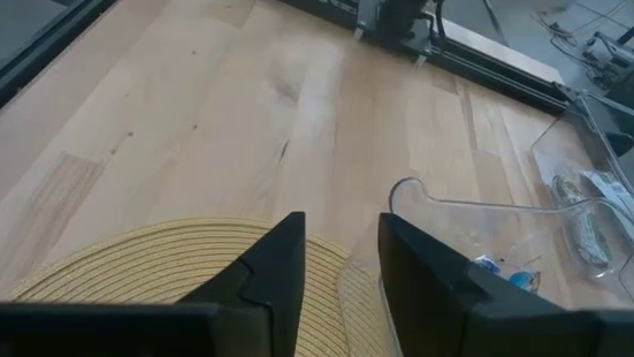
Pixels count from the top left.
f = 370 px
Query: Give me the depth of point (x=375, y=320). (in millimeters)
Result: 297 millimeters
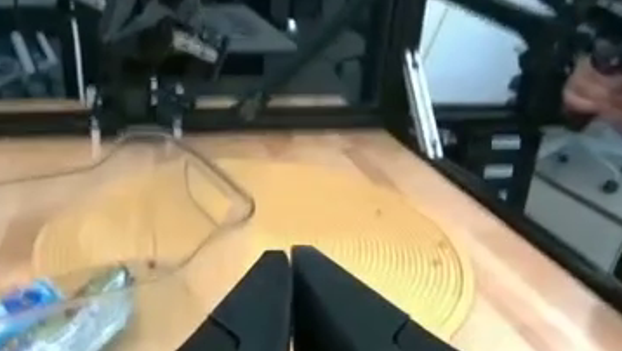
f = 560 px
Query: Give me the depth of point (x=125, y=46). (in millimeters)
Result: 524 millimeters
